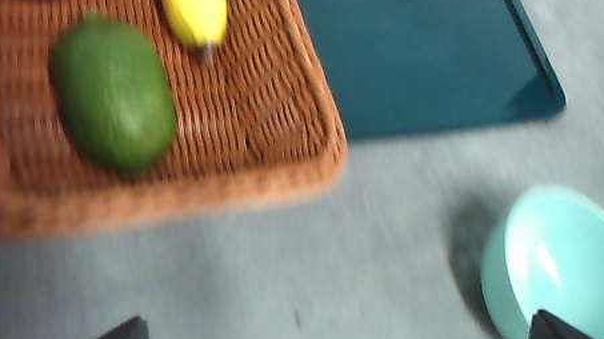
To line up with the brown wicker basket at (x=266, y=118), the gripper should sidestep left.
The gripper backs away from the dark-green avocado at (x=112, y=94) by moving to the right.
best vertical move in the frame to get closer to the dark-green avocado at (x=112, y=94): up
